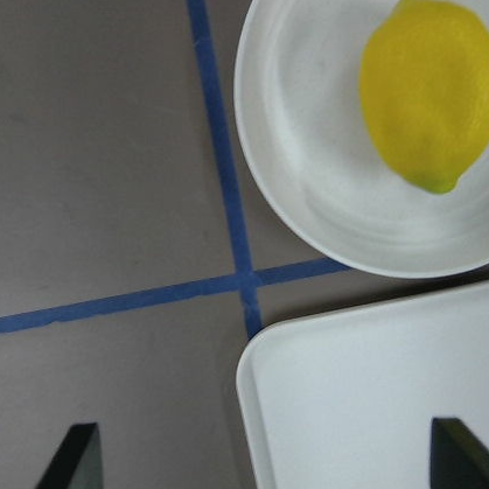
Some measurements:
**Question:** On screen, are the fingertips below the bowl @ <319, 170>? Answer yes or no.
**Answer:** yes

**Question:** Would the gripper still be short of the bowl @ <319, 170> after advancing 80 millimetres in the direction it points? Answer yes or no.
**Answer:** yes

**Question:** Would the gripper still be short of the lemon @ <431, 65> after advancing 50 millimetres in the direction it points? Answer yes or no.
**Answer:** yes

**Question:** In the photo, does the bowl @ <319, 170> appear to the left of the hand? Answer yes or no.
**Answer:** no

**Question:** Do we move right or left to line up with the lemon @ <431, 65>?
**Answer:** right

